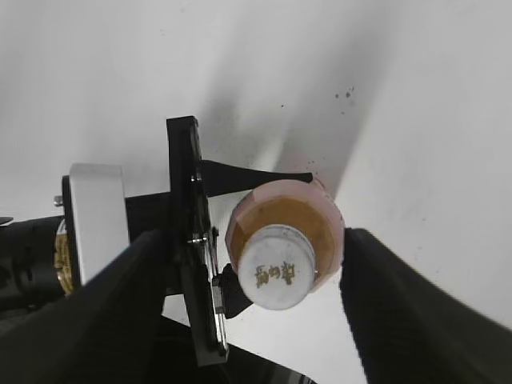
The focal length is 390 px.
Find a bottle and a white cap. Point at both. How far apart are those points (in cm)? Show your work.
Bottle: pixel (286, 227), depth ≈ 16.4 cm
White cap: pixel (278, 262), depth ≈ 14.7 cm
Gap across the image ≈ 1.2 cm
Depth gap = 16.4 − 14.7 = 1.7 cm
Total distance = √(gap across the image² + depth gap²) = √(1.2² + 1.7²) = 2.1 cm
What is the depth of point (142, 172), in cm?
38.7
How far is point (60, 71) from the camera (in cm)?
39.3
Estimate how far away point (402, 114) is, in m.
0.347
